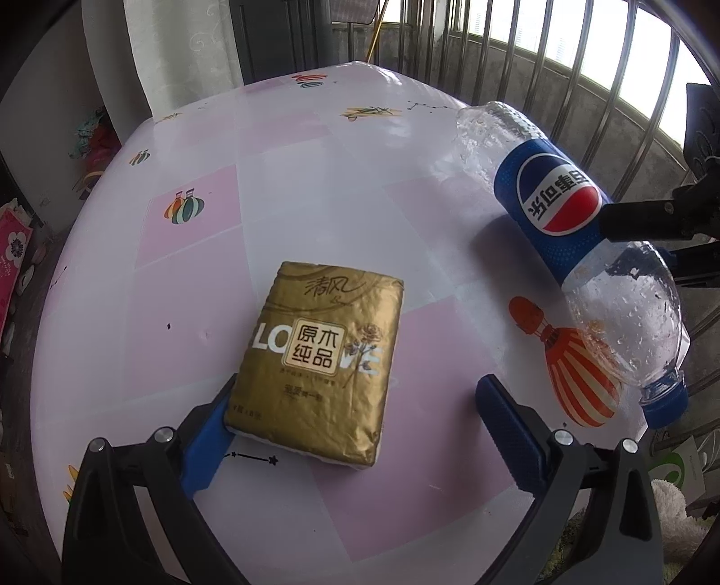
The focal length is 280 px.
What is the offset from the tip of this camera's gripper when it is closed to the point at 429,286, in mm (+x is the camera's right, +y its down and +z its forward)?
(34, -43, 2)

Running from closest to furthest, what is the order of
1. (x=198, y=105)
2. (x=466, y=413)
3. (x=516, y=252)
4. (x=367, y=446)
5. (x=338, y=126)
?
(x=367, y=446) → (x=466, y=413) → (x=516, y=252) → (x=338, y=126) → (x=198, y=105)

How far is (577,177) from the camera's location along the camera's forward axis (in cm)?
9.2

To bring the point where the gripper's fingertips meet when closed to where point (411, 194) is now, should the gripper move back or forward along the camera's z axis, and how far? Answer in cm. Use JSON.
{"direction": "forward", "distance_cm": 4.2}

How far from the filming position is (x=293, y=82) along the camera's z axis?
383mm

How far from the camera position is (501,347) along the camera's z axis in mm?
116

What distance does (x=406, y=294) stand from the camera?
131mm

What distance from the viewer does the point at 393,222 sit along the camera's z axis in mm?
157

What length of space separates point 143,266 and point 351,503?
0.608 ft

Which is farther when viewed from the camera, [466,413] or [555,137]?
[555,137]

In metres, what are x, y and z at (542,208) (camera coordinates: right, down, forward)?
(0.088, -0.046, 0.107)

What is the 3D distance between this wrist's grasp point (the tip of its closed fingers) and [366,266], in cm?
5.4

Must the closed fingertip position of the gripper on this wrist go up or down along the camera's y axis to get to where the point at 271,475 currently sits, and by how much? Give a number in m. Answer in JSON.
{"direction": "down", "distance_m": 0.031}

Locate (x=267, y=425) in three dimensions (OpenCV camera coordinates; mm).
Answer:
(-29, 38, 77)

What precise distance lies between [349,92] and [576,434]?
17.61 inches

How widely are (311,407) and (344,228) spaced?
106mm

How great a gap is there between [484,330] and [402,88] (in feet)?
1.339

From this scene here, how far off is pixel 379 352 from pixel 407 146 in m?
0.200

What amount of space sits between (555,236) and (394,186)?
0.367 ft

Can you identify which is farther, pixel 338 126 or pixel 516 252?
pixel 338 126

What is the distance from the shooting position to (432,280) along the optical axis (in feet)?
0.443

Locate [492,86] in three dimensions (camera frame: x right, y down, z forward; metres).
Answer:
(0.554, -0.915, 0.797)

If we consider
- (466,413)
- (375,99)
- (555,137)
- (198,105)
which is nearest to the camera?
(466,413)

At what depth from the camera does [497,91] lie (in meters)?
0.787

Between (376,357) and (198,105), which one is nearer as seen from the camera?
(376,357)

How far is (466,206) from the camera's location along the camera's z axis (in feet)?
0.548

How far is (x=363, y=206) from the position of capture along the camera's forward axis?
0.541 ft
